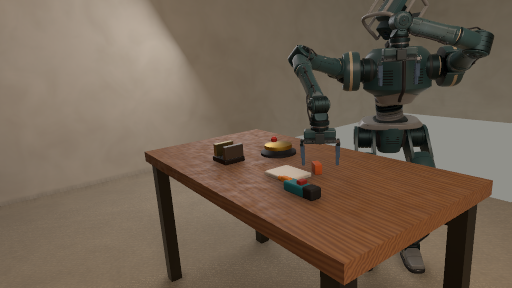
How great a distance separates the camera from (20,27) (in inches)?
117.23

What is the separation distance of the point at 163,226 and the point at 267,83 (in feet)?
10.26

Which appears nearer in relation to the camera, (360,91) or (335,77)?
(335,77)

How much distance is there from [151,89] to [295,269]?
2.60 metres

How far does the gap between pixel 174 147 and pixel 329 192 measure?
3.223 ft

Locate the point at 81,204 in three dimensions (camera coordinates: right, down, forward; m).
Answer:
(-1.534, 0.532, 3.024)

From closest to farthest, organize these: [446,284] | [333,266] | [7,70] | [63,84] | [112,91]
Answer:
1. [333,266]
2. [446,284]
3. [7,70]
4. [63,84]
5. [112,91]

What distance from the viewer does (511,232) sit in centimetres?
213.0

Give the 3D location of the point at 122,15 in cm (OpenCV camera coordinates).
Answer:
(-133.2, -128.2, 343.1)

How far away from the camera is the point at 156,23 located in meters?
3.63

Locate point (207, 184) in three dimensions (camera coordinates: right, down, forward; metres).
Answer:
(-0.172, 0.144, 1.220)

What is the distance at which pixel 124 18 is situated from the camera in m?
3.45

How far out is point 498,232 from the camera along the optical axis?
213.9 cm

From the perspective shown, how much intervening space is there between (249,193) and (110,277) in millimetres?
1292

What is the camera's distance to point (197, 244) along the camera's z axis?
2230 millimetres

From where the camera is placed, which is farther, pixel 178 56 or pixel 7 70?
pixel 178 56

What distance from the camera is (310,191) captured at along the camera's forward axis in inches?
39.76

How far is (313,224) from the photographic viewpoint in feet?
2.89

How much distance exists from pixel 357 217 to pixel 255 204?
0.29m

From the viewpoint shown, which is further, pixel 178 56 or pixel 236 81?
pixel 236 81

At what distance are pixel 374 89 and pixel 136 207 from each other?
217.2cm

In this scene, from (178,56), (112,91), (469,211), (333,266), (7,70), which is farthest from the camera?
(178,56)

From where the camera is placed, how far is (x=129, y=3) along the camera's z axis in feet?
11.32
